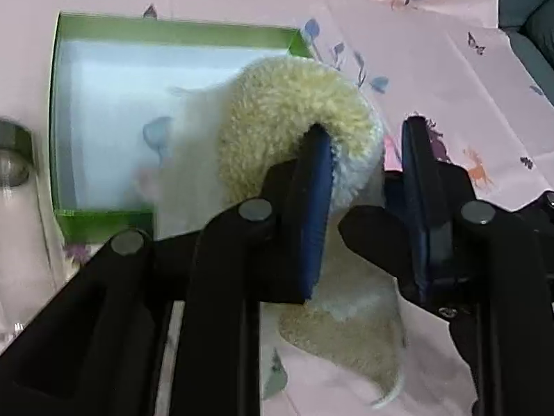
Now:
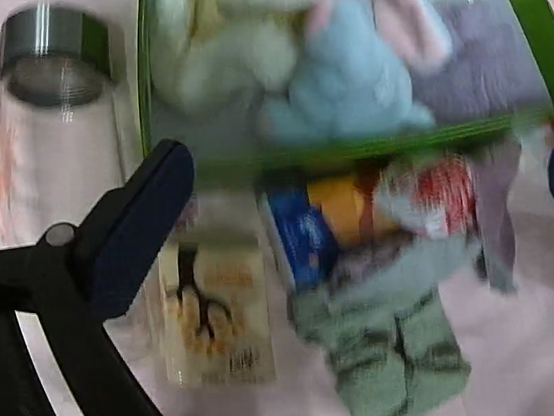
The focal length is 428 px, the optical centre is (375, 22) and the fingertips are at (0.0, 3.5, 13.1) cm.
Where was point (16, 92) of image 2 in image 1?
out of view
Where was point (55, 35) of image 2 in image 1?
out of view
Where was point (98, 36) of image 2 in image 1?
[25, 140]
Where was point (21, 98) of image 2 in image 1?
out of view
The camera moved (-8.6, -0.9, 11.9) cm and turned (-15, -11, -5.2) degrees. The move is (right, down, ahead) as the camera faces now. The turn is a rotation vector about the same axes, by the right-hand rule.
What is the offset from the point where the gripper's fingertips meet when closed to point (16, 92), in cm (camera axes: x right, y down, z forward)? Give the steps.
In image 1: out of view, so can't triangulate
Estimated depth: about 15.7 cm
Right of the camera: about -18.2 cm
Down from the camera: about 3.5 cm
From the fingertips = (right, down, depth) - fingertips = (-18.2, 3.5, 15.7) - (0.0, 3.5, 13.1) = (-18.2, 0.0, 2.6) cm
Is that point where the fingertips would close? no
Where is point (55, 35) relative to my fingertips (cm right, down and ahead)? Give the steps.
In image 1: out of view, so can't triangulate
Estimated depth: about 15.2 cm
Right of the camera: about -14.3 cm
Down from the camera: about 0.6 cm
From the fingertips = (right, down, depth) - fingertips = (-14.3, 0.6, 15.2) - (0.0, 3.5, 13.1) = (-14.3, -2.9, 2.1) cm
Is that point where the fingertips would close? no
